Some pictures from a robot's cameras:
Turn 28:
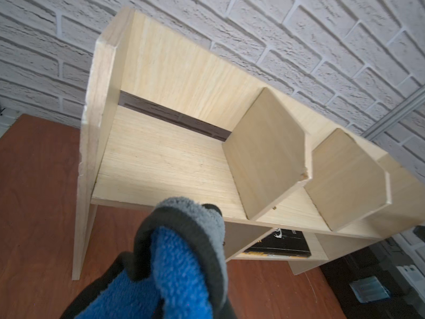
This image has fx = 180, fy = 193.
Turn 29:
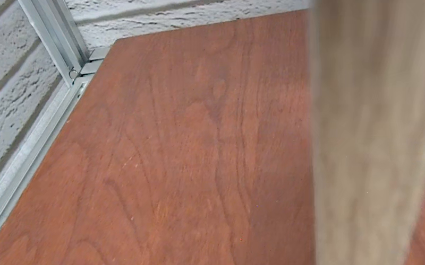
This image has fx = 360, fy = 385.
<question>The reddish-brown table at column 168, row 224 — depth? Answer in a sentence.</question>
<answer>The camera is 22.2 cm from the reddish-brown table at column 168, row 224.</answer>
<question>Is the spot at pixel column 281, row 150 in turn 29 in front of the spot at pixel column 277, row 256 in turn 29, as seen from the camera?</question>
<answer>no</answer>
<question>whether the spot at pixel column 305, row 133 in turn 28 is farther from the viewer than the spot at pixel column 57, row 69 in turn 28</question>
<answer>no</answer>
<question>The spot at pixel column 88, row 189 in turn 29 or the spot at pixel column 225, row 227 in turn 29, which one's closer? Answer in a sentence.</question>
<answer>The spot at pixel column 225, row 227 in turn 29 is the nearer one.</answer>
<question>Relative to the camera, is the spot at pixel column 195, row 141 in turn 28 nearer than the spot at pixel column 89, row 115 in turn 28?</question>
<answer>no</answer>
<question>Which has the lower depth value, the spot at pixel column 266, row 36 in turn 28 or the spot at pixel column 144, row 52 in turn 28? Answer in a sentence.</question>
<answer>The closer one is the spot at pixel column 144, row 52 in turn 28.</answer>
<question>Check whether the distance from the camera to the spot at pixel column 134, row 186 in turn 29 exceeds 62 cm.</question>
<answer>no</answer>
